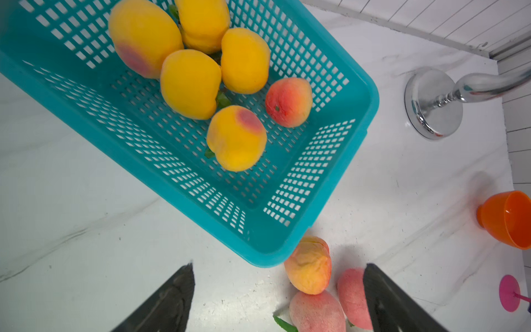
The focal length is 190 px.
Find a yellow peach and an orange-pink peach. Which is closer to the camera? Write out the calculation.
Yellow peach: at (236, 136), depth ≈ 22.3 cm
Orange-pink peach: at (288, 97), depth ≈ 25.0 cm
Compare the depths: 22.3 < 25.0
Answer: yellow peach
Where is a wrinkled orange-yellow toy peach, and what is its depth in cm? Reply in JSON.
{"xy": [308, 264], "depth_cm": 24.5}
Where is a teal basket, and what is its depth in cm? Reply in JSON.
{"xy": [259, 206], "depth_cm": 28.8}
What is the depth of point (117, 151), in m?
0.163
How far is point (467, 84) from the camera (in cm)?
34.6
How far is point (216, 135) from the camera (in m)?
0.227
